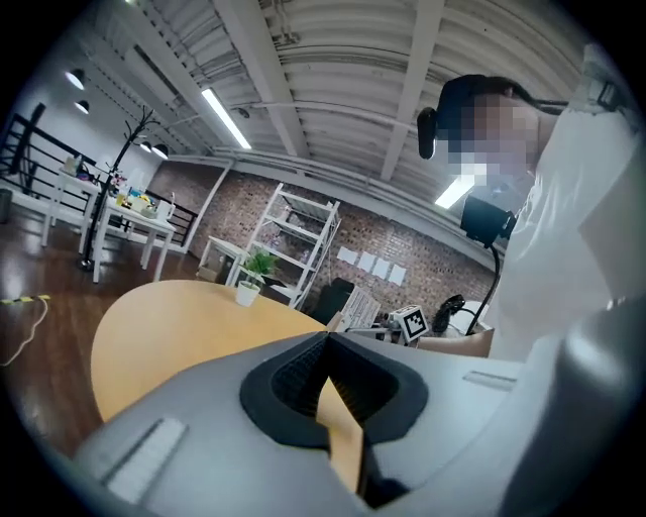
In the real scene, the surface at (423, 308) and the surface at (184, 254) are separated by 5.3 m, point to point.
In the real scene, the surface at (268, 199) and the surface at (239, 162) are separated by 1.8 m, point to point.
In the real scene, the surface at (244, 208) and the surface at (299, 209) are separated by 1.4 m, point to point.
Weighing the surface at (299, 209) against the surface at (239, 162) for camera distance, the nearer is the surface at (299, 209).
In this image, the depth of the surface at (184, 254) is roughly 2.9 m.
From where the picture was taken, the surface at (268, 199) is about 3.1 m away.
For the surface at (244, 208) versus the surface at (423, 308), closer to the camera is the surface at (423, 308).
